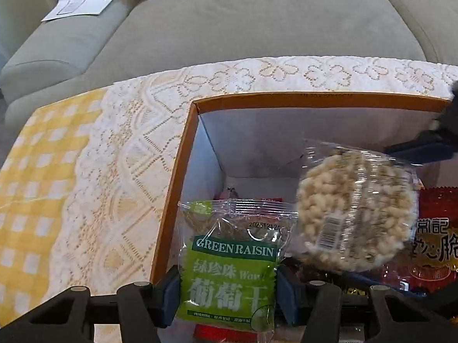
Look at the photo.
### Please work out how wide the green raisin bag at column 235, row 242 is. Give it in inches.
1.8 in

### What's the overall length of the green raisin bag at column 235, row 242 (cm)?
6.7 cm

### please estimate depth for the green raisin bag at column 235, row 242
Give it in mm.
140 mm

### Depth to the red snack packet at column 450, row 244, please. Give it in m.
0.149 m

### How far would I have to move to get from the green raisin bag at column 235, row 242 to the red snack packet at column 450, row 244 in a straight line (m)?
0.142 m

